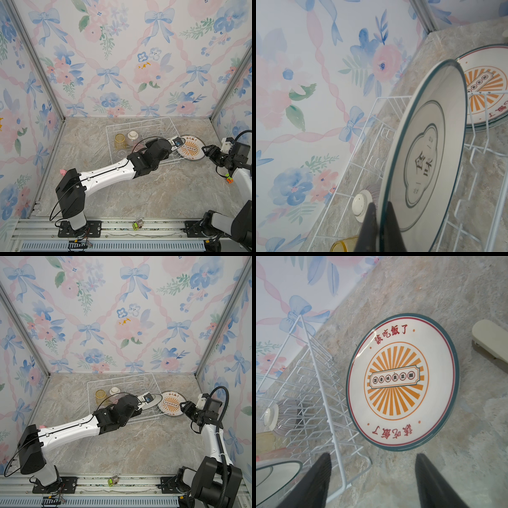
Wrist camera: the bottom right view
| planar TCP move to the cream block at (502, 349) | right: 5.6 inches / up: 1.7 inches |
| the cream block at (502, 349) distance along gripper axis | 3.5 inches |
